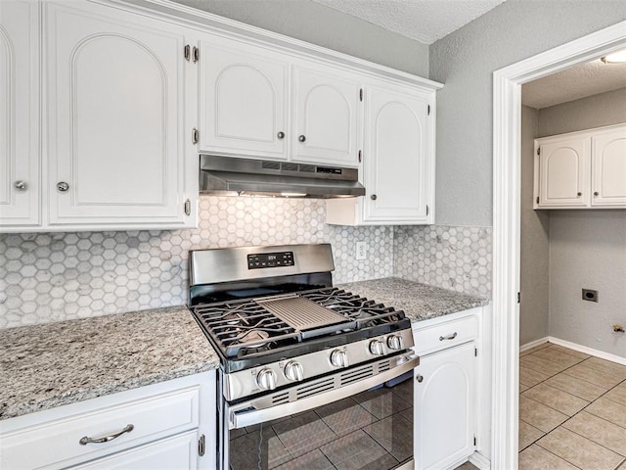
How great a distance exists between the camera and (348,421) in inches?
52.1

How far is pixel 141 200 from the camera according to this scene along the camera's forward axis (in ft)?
4.37

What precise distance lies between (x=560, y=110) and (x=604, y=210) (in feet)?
3.62

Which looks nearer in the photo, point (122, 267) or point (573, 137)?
point (122, 267)

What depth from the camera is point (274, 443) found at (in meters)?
1.16

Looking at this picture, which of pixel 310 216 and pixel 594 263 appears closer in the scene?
pixel 310 216

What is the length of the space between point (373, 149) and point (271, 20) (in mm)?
851

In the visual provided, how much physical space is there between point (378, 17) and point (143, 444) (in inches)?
92.0

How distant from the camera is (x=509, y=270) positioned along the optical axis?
180cm

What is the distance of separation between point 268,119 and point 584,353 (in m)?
3.92

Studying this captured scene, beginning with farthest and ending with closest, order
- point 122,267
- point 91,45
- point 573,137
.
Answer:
point 573,137 > point 122,267 > point 91,45

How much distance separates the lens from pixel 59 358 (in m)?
1.09

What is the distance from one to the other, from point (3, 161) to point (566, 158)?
13.8 ft

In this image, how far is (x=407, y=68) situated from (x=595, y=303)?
3041 mm

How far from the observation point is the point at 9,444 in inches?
34.2

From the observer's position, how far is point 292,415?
1.17 metres

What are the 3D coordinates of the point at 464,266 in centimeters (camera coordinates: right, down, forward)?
(88, 18, 202)

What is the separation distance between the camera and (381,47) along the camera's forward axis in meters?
2.17

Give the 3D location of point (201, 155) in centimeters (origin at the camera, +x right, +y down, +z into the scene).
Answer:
(-47, -33, 144)

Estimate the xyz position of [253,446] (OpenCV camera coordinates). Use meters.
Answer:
(-0.19, 0.68, 1.12)

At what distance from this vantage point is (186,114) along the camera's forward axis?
1404 millimetres

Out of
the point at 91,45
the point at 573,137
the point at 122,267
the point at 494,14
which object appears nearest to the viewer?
the point at 91,45

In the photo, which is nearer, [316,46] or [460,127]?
[316,46]
